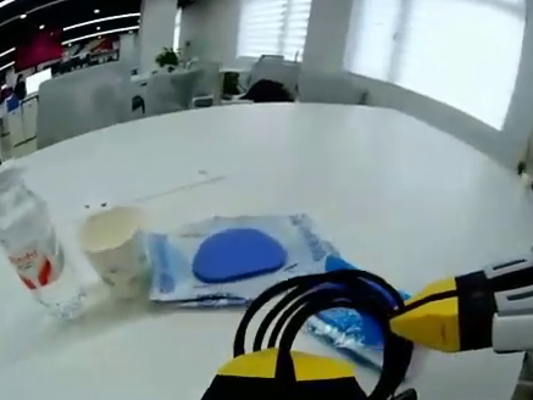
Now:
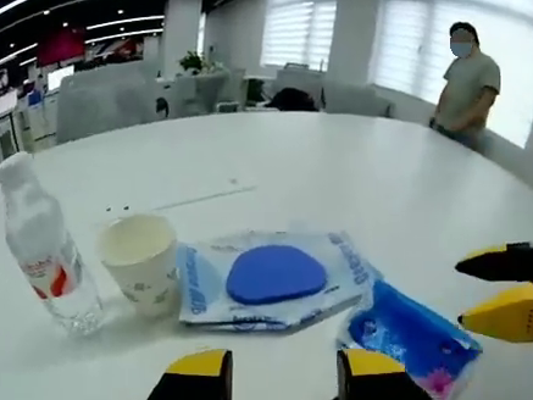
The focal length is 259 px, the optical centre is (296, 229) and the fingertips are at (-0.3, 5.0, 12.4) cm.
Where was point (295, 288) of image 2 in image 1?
[256, 267]
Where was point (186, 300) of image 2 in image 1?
[155, 282]
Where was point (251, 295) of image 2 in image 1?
[215, 275]
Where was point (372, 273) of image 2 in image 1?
[329, 251]
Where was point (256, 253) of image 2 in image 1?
[221, 236]
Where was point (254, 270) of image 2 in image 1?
[218, 252]
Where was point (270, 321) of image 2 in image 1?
[231, 297]
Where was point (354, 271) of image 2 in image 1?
[313, 249]
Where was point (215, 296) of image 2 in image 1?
[182, 277]
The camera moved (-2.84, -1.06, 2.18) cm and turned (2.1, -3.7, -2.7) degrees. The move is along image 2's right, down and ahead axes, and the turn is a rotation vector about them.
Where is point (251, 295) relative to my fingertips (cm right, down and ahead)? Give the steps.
Same point in image 1: (215, 275)
Lens distortion: too large to triangulate
Depth ≈ 24.6 cm
Right of the camera ≈ -4.4 cm
Down from the camera ≈ 6.5 cm
From the fingertips = (right, down, depth) − fingertips = (-4.4, 6.5, 24.6) − (-0.3, 5.0, 12.4) = (-4.1, 1.5, 12.2) cm
Between the fingers? no
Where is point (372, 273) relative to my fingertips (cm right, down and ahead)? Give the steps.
Same point in image 1: (329, 251)
Lens distortion: too large to triangulate
Depth ≈ 29.0 cm
Right of the camera ≈ 8.8 cm
Down from the camera ≈ 5.1 cm
From the fingertips = (right, down, depth) − fingertips = (8.8, 5.1, 29.0) − (-0.3, 5.0, 12.4) = (9.1, 0.1, 16.6) cm
Between the fingers? no
